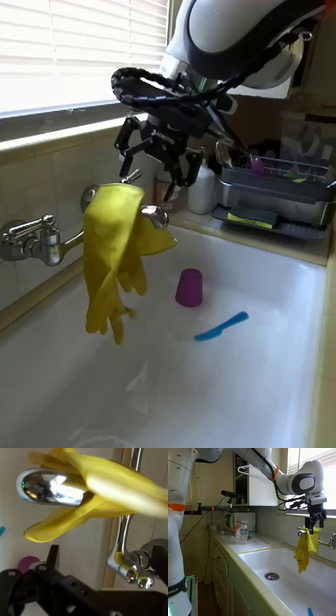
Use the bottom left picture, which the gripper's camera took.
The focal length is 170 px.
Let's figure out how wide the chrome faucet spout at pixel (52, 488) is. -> roughly 2.7 centimeters
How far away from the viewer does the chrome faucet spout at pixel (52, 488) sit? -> roughly 13.6 centimeters
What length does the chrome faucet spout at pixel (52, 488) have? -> roughly 5.6 centimeters
